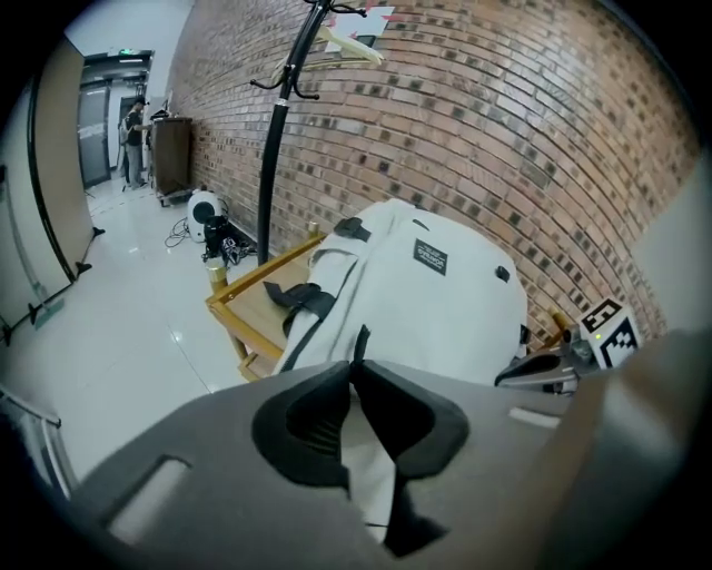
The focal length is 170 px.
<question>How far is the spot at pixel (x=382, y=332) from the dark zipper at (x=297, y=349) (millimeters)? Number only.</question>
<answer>70</answer>
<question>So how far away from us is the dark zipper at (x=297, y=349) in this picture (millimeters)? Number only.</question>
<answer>128</answer>
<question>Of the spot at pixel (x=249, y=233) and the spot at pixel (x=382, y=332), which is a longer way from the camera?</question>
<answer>spot at pixel (x=249, y=233)</answer>
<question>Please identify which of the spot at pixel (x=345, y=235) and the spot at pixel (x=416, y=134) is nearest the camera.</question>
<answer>spot at pixel (x=345, y=235)</answer>
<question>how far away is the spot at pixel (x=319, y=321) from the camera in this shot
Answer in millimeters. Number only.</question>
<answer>146</answer>
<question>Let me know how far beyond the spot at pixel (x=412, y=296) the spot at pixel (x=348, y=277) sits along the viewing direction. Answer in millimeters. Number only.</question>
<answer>26</answer>
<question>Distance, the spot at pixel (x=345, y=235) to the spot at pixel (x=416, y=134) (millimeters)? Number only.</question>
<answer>602</answer>
